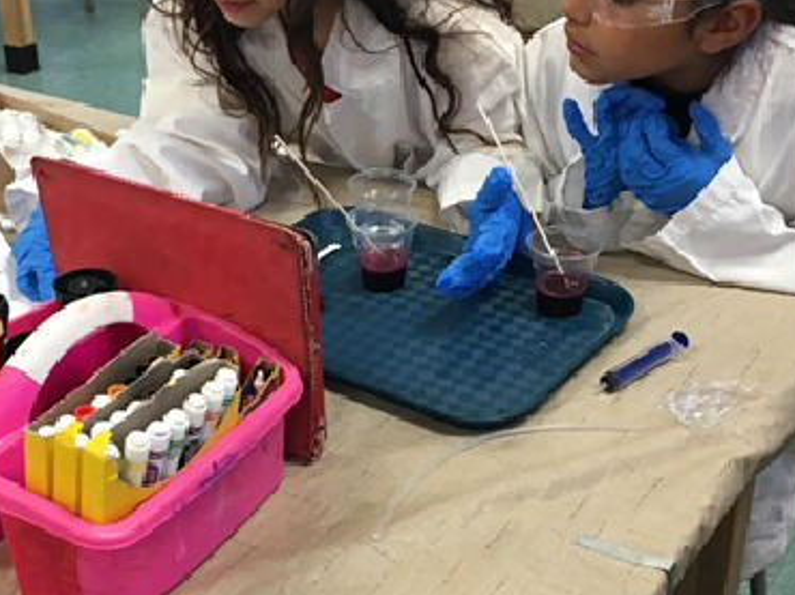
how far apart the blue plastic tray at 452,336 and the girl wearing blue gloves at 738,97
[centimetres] 46.5 cm.
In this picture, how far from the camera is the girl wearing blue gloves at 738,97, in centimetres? 222.6 cm.
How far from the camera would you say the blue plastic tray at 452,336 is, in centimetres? 201.5 cm.
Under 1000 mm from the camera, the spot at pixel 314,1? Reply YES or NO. NO.
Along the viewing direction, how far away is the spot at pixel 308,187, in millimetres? 2379 mm.
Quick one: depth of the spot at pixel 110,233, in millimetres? 1937 mm.
